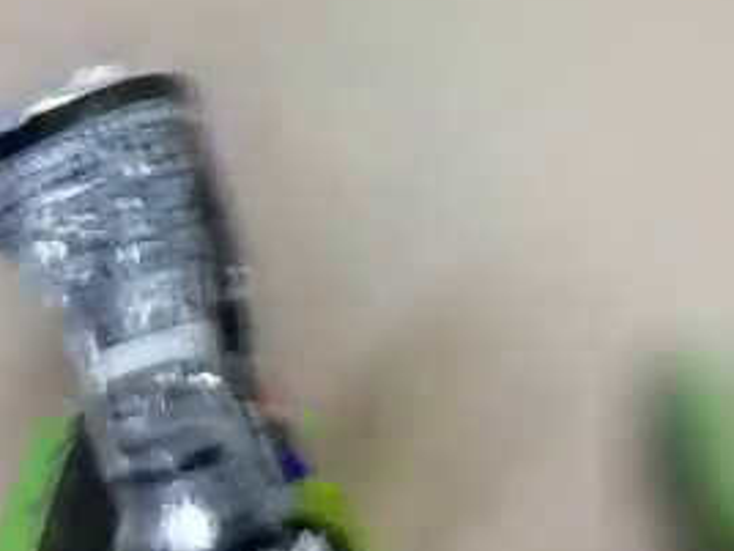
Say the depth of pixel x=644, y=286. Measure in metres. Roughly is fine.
0.26 metres.
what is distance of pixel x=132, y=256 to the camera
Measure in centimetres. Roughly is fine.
19 centimetres.
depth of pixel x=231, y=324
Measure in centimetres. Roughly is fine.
21 centimetres.
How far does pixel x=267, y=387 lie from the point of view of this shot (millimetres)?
246 millimetres.
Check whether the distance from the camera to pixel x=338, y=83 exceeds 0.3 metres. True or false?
False.
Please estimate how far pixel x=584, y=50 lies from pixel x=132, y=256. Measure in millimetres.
130 millimetres.
